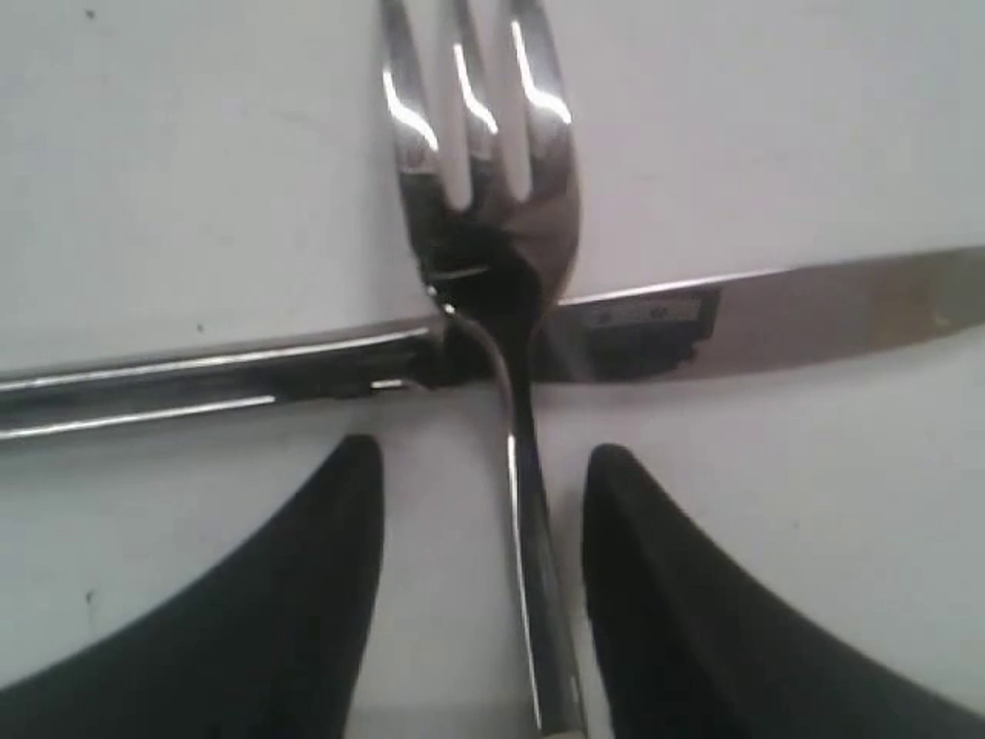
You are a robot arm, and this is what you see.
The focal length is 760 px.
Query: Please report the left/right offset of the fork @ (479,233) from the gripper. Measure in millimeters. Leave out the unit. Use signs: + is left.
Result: 1
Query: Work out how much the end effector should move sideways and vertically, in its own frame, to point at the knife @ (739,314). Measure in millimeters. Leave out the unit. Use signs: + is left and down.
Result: -39, -34
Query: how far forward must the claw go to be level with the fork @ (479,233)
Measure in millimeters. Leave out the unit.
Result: 6
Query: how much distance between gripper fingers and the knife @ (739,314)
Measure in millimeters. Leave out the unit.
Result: 52
